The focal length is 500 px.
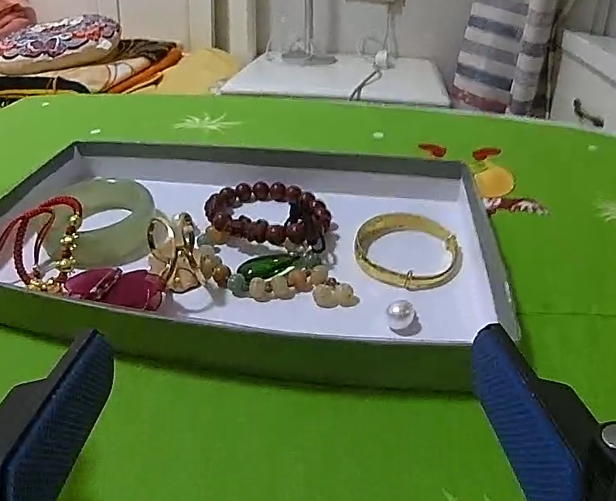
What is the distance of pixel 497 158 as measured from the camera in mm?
406

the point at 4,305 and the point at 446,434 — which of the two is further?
the point at 4,305

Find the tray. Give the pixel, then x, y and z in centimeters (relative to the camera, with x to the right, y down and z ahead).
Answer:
(210, 341), at (-3.9, 3.8, 20.1)

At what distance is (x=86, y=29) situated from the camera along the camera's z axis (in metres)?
1.079

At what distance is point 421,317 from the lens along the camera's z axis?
24.3 cm

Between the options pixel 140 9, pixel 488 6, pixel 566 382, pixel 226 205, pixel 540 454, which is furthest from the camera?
pixel 140 9

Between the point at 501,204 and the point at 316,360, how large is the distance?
8.23 inches

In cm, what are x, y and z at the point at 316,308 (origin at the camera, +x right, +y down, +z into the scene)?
(0.4, 2.9, 24.7)

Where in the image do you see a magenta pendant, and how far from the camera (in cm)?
(117, 288), 22.4 cm

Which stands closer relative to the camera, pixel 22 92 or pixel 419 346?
pixel 419 346

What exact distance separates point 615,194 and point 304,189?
25.6cm

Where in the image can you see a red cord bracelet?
[28, 239]

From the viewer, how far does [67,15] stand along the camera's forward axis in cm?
138.9

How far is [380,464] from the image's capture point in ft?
0.585

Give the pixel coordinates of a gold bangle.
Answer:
[409, 261]

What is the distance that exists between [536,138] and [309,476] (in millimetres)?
404

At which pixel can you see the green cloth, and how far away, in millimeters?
(291, 479), 173 millimeters

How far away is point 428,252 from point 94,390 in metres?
0.220

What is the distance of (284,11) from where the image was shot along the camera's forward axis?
1.341m

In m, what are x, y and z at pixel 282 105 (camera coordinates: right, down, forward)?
(-0.027, -0.151, 0.507)

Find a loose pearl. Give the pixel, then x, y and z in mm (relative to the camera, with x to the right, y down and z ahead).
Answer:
[402,314], at (44, 30, 232)

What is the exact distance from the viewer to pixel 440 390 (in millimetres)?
203

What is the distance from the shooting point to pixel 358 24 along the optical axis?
4.386 feet
